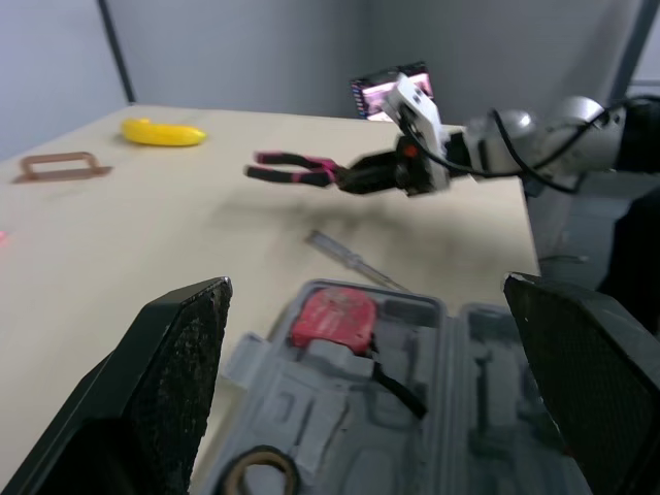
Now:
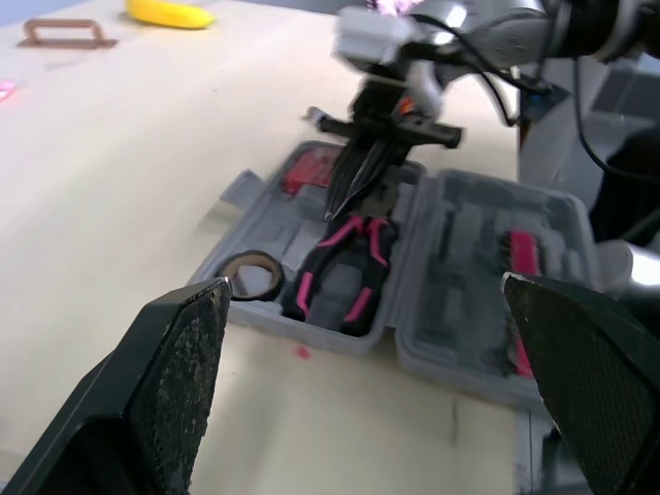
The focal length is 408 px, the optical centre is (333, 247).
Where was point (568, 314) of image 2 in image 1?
on the gripper
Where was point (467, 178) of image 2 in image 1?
[492, 312]
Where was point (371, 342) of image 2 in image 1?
out of view
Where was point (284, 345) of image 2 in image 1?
out of view
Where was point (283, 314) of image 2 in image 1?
out of view
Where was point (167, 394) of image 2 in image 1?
on the gripper
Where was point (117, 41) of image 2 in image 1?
[111, 168]
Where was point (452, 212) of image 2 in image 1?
[483, 362]
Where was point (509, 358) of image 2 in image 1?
out of view
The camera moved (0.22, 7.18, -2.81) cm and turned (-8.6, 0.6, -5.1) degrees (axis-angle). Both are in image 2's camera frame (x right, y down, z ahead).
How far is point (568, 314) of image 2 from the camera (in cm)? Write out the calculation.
Same point in image 1: it moves with the camera, so can't triangulate
Depth by eye ≈ 7.7 cm
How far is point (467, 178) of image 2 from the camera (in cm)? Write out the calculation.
Same point in image 1: (492, 312)
Lens distortion: small
With the camera's turn undone = (492, 312) rotated by (8.6, -0.6, 5.1) degrees = (481, 264)
Disparity in y = 264 − 178 = 86 px
Pixels from centre = 264 − 247 = 17 px
Depth = (focal length × move down − pixels from centre × move ahead) ÷ disparity = (408 × 7.18 − 17 × (-2.81)) ÷ 86 = (2929.44 − (-47.77)) ÷ 86 = 2977.21 ÷ 86 = 34.6 cm
